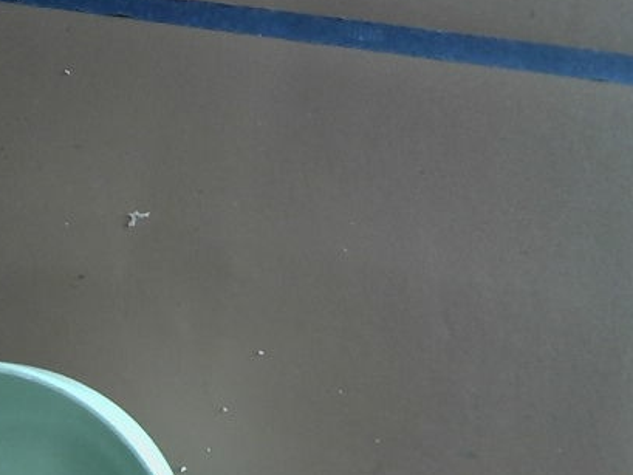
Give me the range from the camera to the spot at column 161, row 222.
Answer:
Roughly 26 cm.
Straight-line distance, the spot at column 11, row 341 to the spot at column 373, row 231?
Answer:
Roughly 14 cm.
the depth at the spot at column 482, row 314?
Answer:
Roughly 25 cm.
